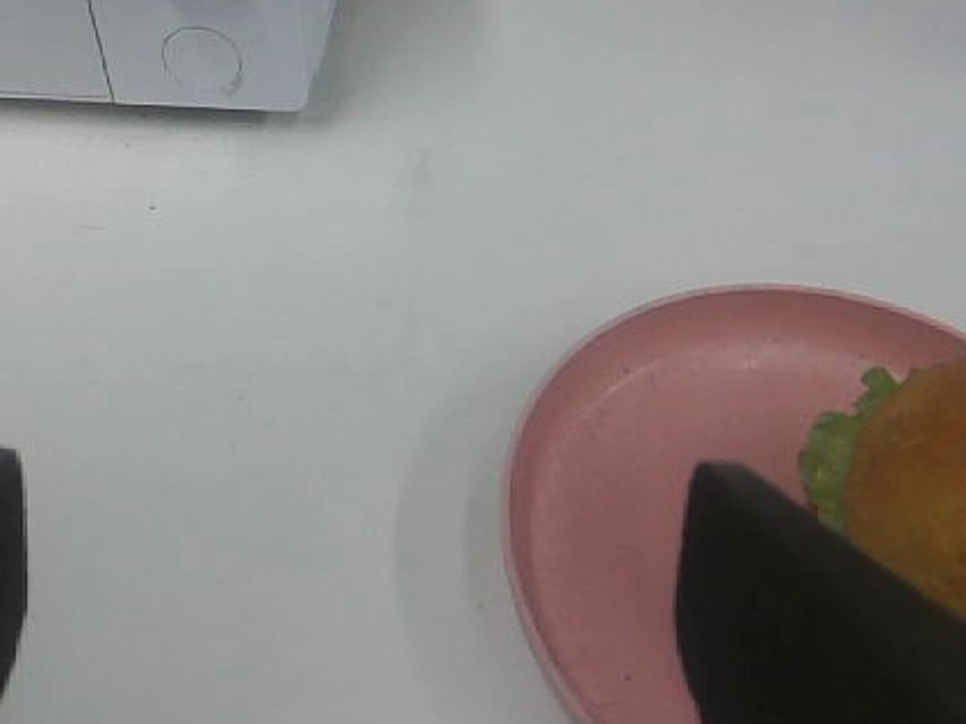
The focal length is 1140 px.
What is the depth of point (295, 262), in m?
0.483
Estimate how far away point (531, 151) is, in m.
0.516
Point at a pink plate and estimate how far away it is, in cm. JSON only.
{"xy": [723, 372], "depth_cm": 41.8}
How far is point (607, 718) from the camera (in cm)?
33.7
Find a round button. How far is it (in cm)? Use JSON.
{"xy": [203, 62], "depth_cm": 50.6}
